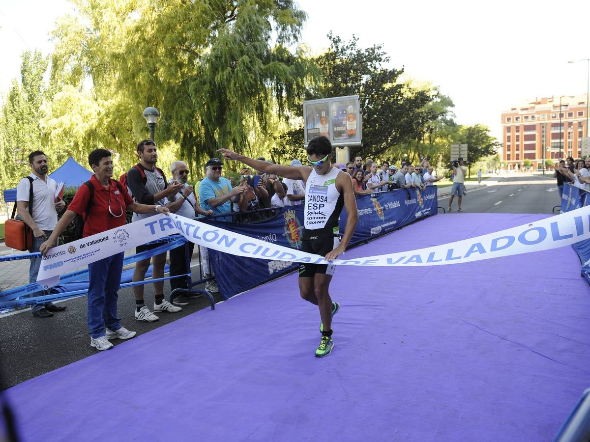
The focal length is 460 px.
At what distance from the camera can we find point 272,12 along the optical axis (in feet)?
69.1

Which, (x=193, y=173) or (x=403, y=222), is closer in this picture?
(x=403, y=222)

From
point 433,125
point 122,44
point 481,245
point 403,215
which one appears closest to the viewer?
point 481,245

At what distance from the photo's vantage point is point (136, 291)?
20.1ft

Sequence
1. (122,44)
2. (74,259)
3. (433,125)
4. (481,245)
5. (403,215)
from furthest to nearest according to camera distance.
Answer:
(433,125), (122,44), (403,215), (74,259), (481,245)

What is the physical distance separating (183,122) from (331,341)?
16.8m

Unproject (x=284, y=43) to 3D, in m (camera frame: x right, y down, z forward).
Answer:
(-0.46, -8.17, 21.44)

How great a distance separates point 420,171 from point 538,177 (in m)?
67.7

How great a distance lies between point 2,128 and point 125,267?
20.5 metres

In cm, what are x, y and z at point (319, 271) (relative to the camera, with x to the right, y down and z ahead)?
(24, 50, 453)

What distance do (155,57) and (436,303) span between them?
17648 millimetres

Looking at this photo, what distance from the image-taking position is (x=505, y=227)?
1286cm

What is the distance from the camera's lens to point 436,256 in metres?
4.44

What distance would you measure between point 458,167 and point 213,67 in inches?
425

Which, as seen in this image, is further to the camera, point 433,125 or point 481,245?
point 433,125

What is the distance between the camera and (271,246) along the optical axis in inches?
217

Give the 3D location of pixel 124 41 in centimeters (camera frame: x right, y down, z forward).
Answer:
(-724, -765, 1993)

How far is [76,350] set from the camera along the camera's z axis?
5079mm

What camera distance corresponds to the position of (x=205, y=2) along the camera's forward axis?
2004 cm

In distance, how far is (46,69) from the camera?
22923 millimetres

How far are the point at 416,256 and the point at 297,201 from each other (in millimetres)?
5949

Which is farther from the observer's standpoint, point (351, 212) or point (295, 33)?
point (295, 33)

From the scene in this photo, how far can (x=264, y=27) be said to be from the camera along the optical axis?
20.4 metres
